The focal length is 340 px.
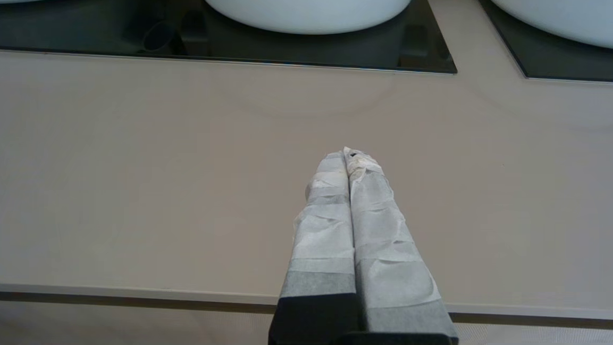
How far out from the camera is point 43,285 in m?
0.233

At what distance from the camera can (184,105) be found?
1.139 feet

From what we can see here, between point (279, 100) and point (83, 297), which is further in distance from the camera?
point (279, 100)

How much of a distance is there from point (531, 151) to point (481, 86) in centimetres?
9.7

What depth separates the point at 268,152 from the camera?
0.308 m

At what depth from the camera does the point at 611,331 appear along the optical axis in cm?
22.1

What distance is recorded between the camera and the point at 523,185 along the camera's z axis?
0.285m

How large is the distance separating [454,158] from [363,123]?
90mm

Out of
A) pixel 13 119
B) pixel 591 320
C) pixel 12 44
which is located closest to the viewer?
pixel 591 320

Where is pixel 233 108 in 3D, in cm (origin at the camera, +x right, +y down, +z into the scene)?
(-7.3, -6.3, 34.4)

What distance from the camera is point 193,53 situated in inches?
15.80

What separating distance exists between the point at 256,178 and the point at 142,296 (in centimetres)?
11.9

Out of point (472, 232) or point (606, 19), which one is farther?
point (606, 19)

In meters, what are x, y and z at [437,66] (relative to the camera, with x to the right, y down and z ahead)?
(0.152, -0.123, 0.390)

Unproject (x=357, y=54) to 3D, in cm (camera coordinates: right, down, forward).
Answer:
(6.0, -13.9, 40.2)

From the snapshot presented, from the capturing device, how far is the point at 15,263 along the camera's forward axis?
0.243 m

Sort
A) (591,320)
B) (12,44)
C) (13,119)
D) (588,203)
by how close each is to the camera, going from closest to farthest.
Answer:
(591,320), (588,203), (13,119), (12,44)

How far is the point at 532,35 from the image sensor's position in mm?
432

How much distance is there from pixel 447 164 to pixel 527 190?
68mm

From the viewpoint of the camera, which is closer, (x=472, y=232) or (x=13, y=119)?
(x=472, y=232)

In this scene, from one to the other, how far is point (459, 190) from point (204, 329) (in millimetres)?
225

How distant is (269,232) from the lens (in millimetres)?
258

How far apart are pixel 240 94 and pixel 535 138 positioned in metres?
0.295
